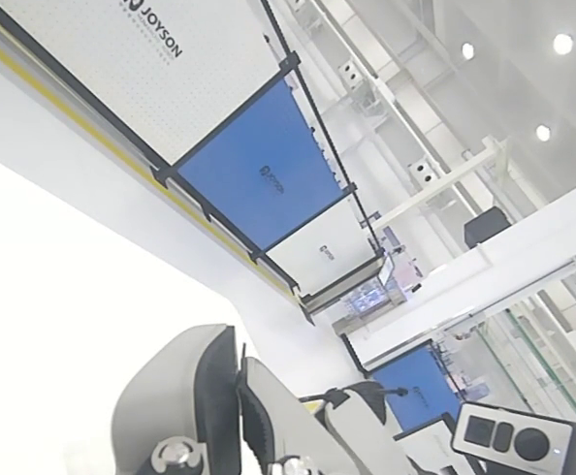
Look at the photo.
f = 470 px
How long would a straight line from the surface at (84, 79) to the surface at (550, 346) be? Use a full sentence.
Going straight from the surface at (84, 79) to the surface at (550, 346) covers 5.25 m.
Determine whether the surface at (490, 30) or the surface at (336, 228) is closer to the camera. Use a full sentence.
For the surface at (490, 30) versus the surface at (336, 228), closer to the camera is the surface at (336, 228).
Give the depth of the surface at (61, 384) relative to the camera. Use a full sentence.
Along the camera's viewing axis, the surface at (61, 384) is 0.31 m out.
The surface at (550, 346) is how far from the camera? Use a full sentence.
Judging by eye, the surface at (550, 346) is 5.11 m from the camera.
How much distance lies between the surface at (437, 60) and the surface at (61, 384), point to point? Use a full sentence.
The segment joining the surface at (437, 60) and the surface at (61, 384) has a length of 6.31 m.
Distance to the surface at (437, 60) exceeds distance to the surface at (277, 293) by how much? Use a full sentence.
The offset in depth of the surface at (437, 60) relative to the surface at (277, 293) is 2.47 m.
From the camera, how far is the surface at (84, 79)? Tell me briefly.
The depth at the surface at (84, 79) is 2.11 m.
